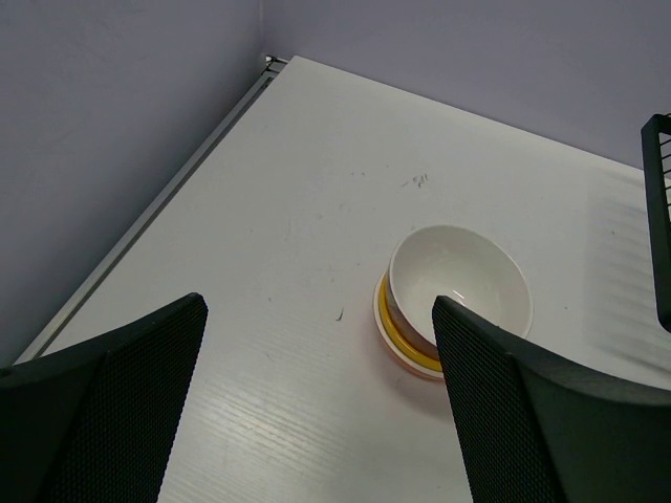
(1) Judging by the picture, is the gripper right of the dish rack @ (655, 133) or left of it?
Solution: left
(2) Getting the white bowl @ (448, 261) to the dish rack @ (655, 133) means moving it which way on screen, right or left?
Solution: right
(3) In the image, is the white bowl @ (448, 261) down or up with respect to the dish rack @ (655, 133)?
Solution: down
